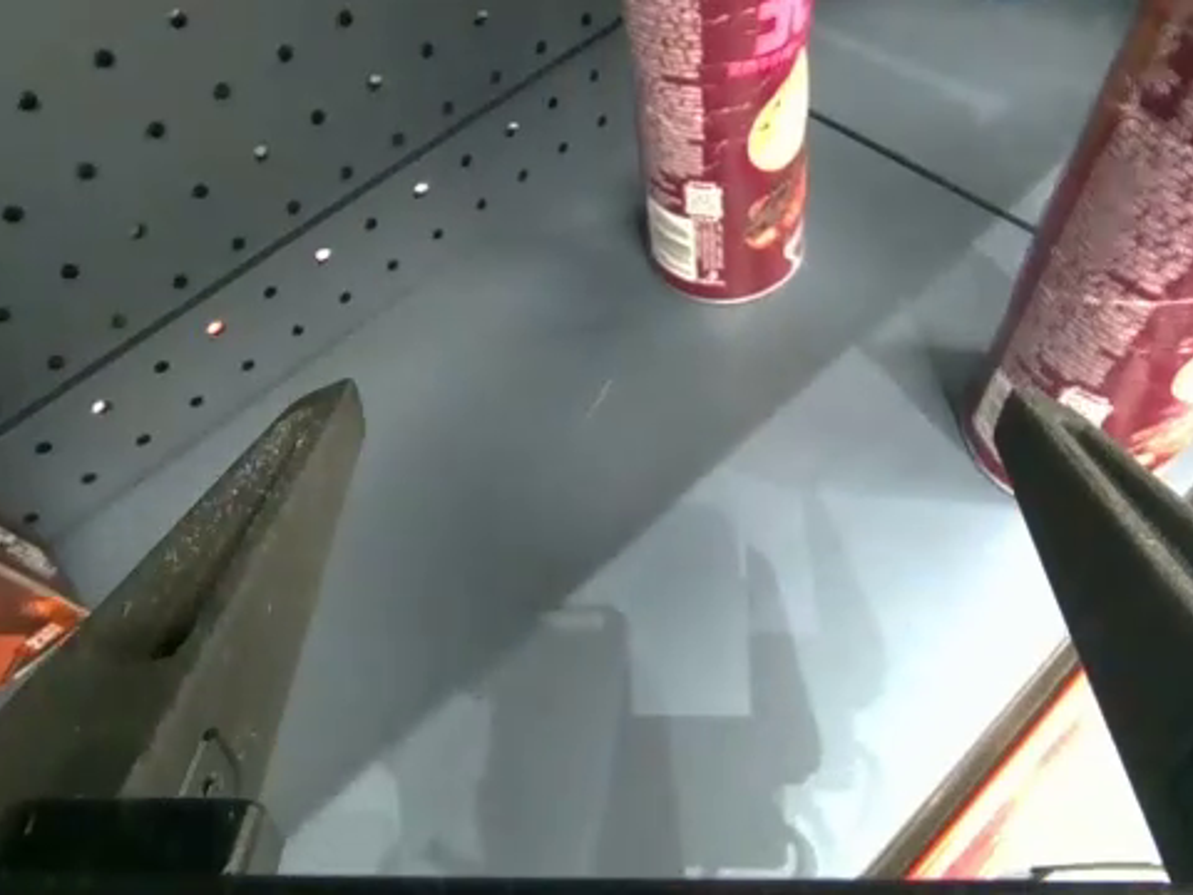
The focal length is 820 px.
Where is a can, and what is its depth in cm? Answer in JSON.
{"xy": [719, 48], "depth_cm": 24.6}
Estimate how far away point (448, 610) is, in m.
0.276
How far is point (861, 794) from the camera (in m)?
0.234
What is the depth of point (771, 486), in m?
0.290
